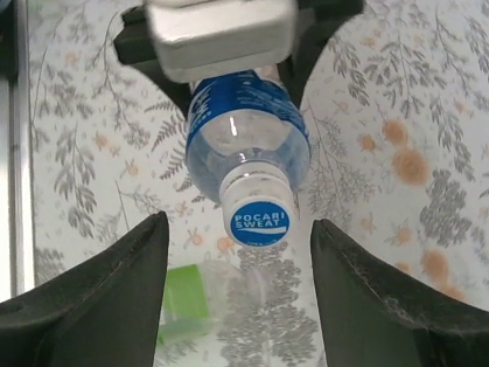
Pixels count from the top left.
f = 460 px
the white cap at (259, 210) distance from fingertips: 0.034 metres.
